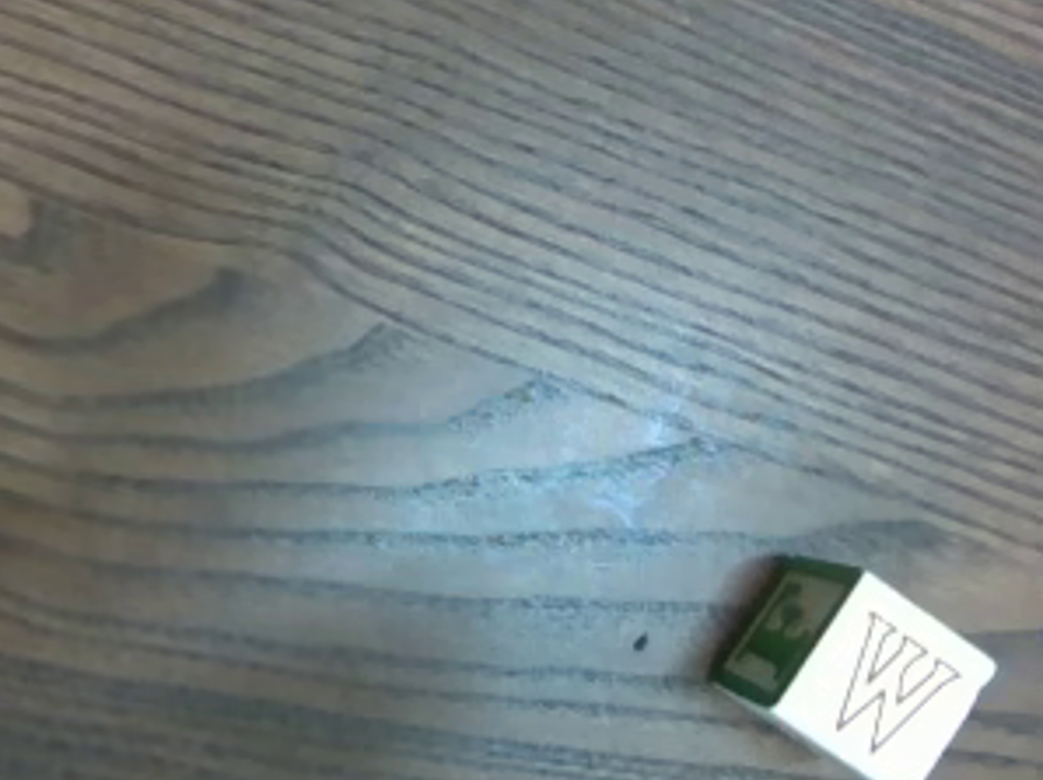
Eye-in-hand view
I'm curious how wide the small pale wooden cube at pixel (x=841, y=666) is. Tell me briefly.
About 0.038 m across.

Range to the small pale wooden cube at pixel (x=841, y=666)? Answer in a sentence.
I'd say 0.195 m.

